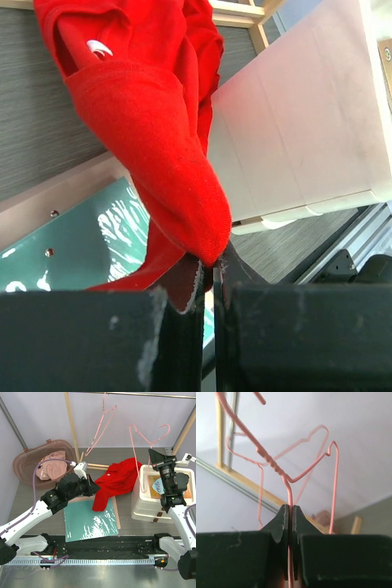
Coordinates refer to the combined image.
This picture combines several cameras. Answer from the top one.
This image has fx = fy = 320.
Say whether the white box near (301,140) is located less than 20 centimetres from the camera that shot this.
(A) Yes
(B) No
B
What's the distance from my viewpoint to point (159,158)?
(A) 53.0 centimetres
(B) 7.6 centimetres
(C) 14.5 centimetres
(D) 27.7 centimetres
C
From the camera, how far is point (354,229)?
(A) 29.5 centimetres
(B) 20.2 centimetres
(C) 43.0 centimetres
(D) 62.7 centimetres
D
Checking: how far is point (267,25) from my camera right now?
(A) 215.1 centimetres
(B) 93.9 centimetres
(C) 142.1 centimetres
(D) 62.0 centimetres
D
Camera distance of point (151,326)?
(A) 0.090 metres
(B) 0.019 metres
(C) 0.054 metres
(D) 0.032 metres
D
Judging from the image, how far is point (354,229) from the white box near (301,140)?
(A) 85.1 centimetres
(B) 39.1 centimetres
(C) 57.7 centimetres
B
